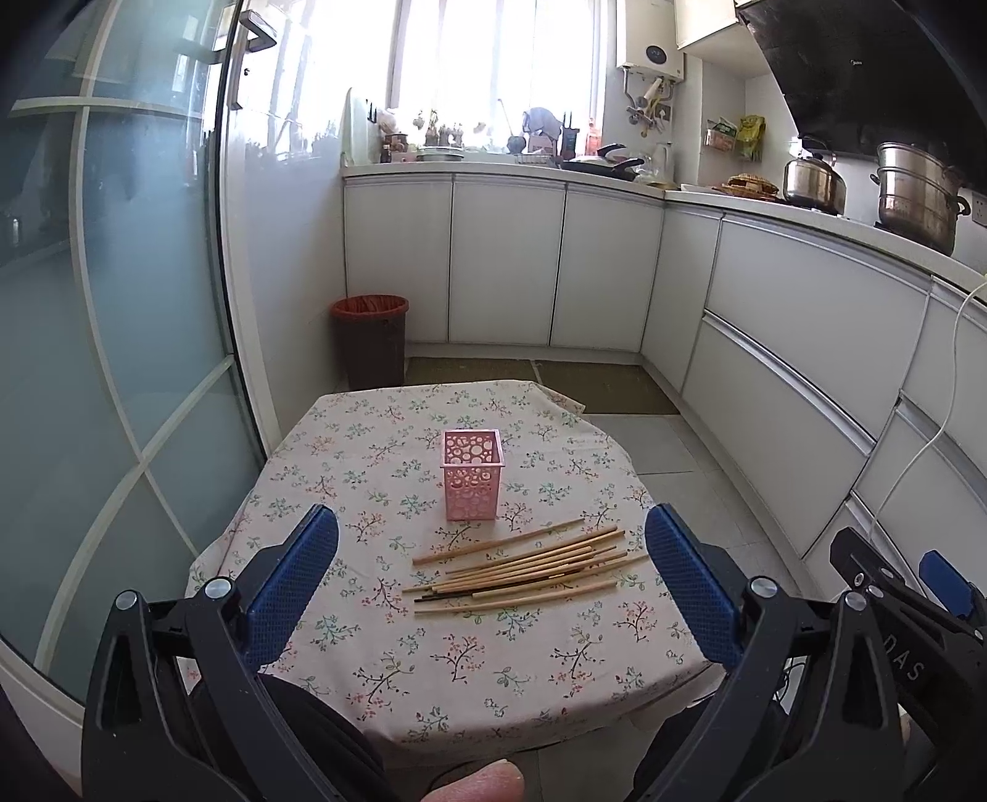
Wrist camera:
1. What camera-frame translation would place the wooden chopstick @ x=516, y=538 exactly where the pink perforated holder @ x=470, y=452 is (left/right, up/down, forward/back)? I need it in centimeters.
left: 6.0 cm / up: 10.9 cm / forward: 3.9 cm
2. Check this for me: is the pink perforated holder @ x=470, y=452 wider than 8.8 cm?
no
